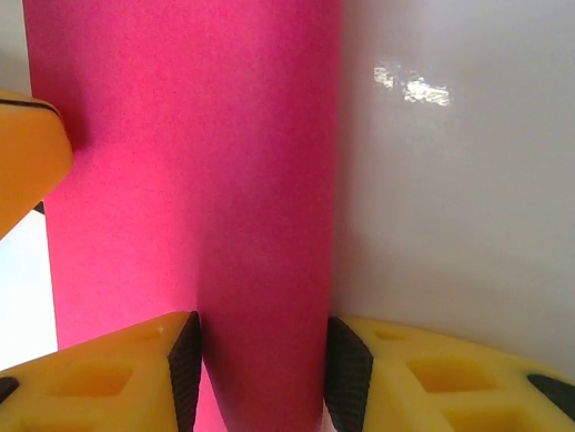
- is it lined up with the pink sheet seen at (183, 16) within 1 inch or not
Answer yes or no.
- No
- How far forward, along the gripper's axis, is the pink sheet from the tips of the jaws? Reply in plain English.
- 0.7 inches in the pointing direction.
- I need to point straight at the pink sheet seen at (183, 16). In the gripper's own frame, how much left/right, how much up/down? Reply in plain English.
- Go 0.6 inches left and 2.4 inches up.
